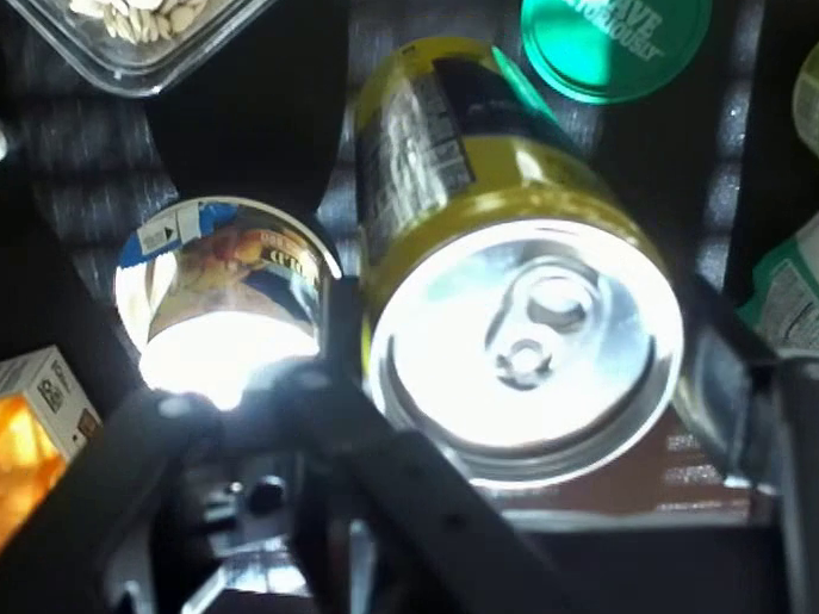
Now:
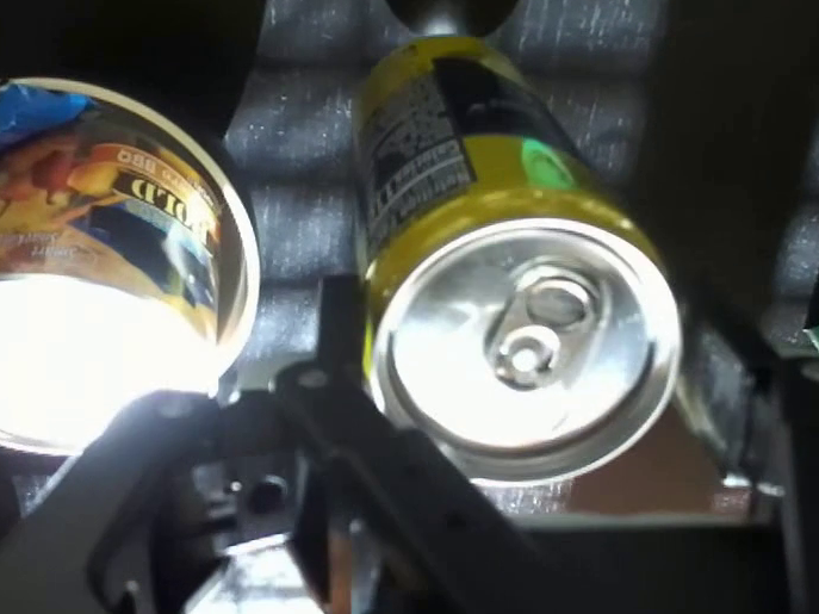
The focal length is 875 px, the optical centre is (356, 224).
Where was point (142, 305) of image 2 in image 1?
[285, 327]
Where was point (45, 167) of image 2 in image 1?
[220, 247]
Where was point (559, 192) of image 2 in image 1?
moved
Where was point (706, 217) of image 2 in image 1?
hidden
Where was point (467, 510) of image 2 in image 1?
on the gripper
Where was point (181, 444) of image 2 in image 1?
on the gripper
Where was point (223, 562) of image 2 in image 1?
on the gripper
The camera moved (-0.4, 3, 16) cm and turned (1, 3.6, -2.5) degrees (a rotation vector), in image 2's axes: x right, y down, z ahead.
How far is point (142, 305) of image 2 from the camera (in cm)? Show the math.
In image 1: (285, 327)
Lens distortion: small
With the camera's turn undone = (285, 327) rotated by (-1, -3.6, 2.5) degrees = (224, 339)
Parallax in x = 224 - 142 = 82 px
Pixels from centre = 224 - 356 = -132 px
Depth = (focal length * move right - pixels from centre * move ahead) / parallax = (875 * (-0.4) - (-132) * 16) / 82 = (-350 - (-2112)) / 82 = 1762 / 82 = 21.5 cm
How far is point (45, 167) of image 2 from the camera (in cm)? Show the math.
In image 1: (220, 247)
Lens distortion: small
With the camera's turn undone = (220, 247) rotated by (-1, -3.6, 2.5) degrees = (162, 255)
Parallax in x = 162 - 45 = 117 px
Pixels from centre = 162 - 356 = -194 px
Depth = (focal length * move right - pixels from centre * move ahead) / parallax = (875 * (-0.4) - (-194) * 16) / 117 = (-350 - (-3104)) / 117 = 2754 / 117 = 23.5 cm
